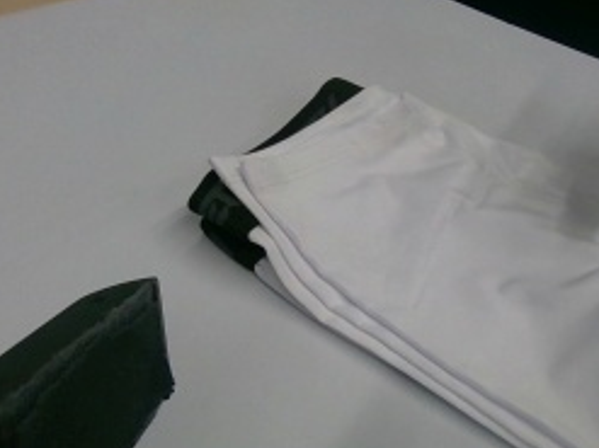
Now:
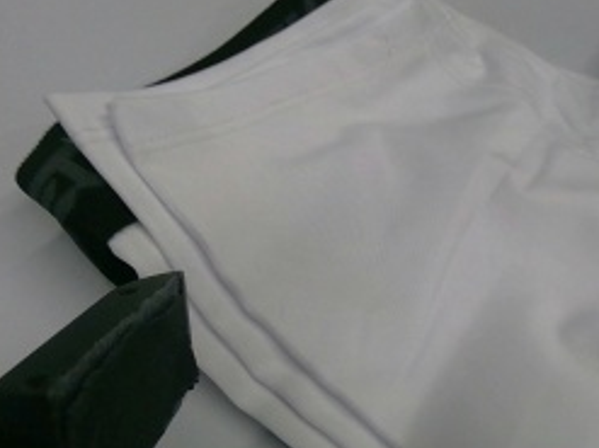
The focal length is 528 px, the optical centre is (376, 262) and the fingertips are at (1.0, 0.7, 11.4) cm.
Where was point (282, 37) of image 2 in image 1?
[320, 123]
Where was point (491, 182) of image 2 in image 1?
[453, 206]
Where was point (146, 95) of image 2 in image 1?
[254, 158]
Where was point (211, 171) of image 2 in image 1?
[287, 202]
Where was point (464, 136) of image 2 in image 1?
[434, 180]
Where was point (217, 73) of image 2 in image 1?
[286, 145]
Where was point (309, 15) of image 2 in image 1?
[335, 110]
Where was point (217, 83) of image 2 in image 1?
[288, 151]
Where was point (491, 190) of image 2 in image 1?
[453, 210]
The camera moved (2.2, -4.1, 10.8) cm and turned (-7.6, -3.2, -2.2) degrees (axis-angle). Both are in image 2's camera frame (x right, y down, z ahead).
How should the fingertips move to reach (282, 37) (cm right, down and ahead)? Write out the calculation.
Match in image 1: (320, 123)
Lens distortion: small
With the camera's turn undone = (320, 123) rotated by (7.6, 3.2, 2.2) degrees = (355, 44)
Shift in x = 355 - 282 = 73 px
Pixels from centre = 355 - 376 = -21 px
Depth = (focal length · move right - pixels from centre · move ahead) / shift = (528 · 2.2 - (-21) · 10.8) / 73 = (1161.6 - (-226.8)) / 73 = 1388.4 / 73 = 19.0 cm
Right of the camera = (x - centre x) · depth / focal length = (282 - 376) · 19.0 / 528 = -3.4 cm
Down from the camera = (y - centre y) · depth / focal length = (37 - 262) · 19.0 / 528 = -8.1 cm
From the fingertips = (right, down, depth) - fingertips = (-3.4, -8.1, 19.0) - (1.0, 0.7, 11.4) = (-4.4, -8.8, 7.6) cm
Would closing now pinch that exact spot? no
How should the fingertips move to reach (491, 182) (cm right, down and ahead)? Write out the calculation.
Match in image 1: (453, 206)
Lens distortion: small
With the camera's turn undone = (453, 206) rotated by (7.6, 3.2, 2.2) degrees = (489, 137)
Shift in y = 137 - 182 = -45 px
Pixels from centre = 137 - 262 = -125 px
Depth = (focal length · move down - pixels from centre · move ahead) / shift = (528 · (-4.1) - (-125) · 10.8) / (-45) = (-2164.8 - (-1350)) / (-45) = -814.8 / (-45) = 18.1 cm
Right of the camera = (x - centre x) · depth / focal length = (491 - 376) · 18.1 / 528 = 3.9 cm
Down from the camera = (y - centre y) · depth / focal length = (182 - 262) · 18.1 / 528 = -2.7 cm
From the fingertips = (right, down, depth) - fingertips = (3.9, -2.7, 18.1) - (1.0, 0.7, 11.4) = (2.9, -3.4, 6.7) cm
Would closing now pinch that exact spot? no
